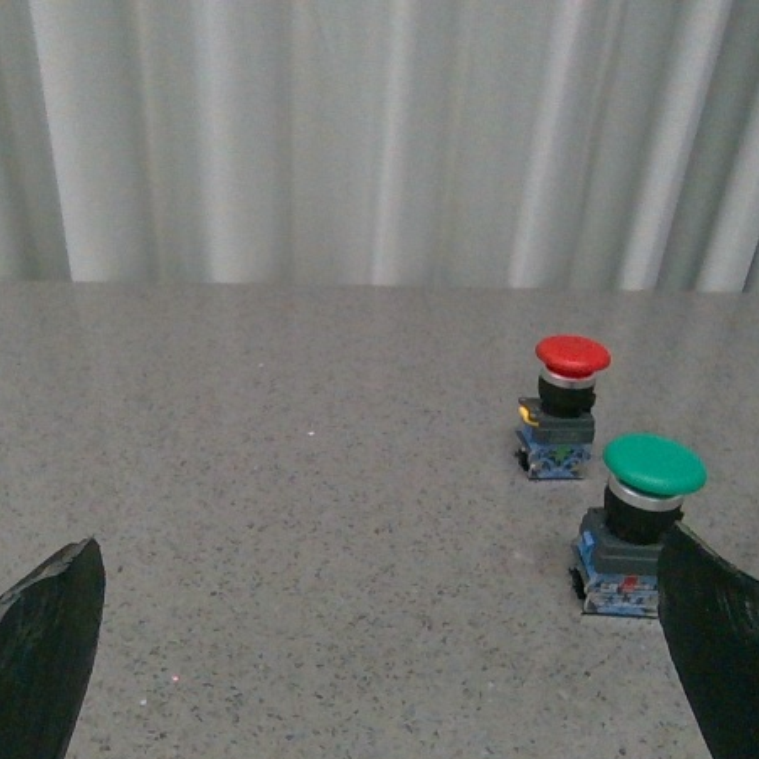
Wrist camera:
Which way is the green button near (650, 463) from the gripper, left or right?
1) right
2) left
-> 1) right
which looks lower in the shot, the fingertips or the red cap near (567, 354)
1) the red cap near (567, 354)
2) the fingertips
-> 2) the fingertips
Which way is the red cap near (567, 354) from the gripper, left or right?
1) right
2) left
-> 1) right
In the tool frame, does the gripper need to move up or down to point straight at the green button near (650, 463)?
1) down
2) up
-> 1) down
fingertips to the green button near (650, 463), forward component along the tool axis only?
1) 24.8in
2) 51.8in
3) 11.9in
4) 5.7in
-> 4) 5.7in
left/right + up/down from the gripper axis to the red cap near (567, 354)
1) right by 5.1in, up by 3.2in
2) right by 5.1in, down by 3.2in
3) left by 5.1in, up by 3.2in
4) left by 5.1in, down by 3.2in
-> 2) right by 5.1in, down by 3.2in
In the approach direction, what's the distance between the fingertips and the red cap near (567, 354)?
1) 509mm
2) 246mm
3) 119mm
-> 2) 246mm
